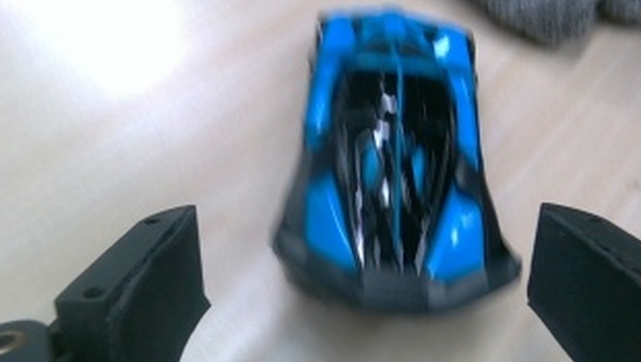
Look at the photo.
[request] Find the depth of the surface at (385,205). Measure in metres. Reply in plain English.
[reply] Looking through the camera, the surface at (385,205) is about 0.132 metres away.
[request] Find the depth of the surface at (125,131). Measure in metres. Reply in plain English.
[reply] Looking through the camera, the surface at (125,131) is about 0.184 metres away.
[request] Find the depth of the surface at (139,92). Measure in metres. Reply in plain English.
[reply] Looking through the camera, the surface at (139,92) is about 0.197 metres away.
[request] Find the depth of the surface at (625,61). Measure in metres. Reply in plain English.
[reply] Looking through the camera, the surface at (625,61) is about 0.226 metres away.
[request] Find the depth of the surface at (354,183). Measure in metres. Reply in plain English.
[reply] Looking through the camera, the surface at (354,183) is about 0.136 metres away.
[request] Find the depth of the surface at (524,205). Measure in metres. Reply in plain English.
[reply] Looking through the camera, the surface at (524,205) is about 0.173 metres away.
